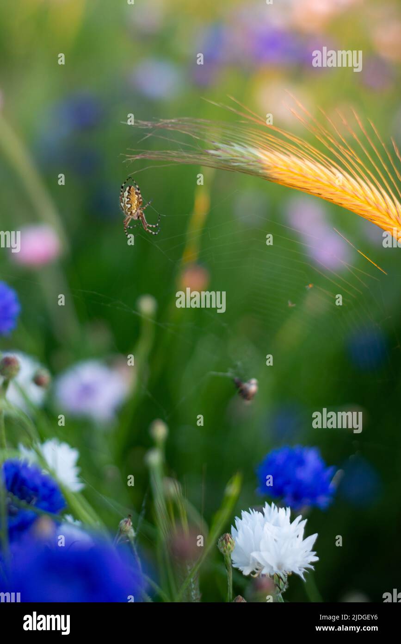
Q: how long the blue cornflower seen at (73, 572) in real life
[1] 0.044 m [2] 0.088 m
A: 1
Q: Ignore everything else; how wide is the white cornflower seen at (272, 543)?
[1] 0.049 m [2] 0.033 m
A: 2
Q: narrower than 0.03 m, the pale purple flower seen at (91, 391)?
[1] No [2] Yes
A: 1
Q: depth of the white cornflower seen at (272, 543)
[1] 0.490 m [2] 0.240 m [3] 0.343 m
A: 3
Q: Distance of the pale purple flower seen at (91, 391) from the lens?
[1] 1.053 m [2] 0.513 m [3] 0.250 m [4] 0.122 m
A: 2
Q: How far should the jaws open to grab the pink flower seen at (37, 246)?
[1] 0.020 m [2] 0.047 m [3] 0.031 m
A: 3
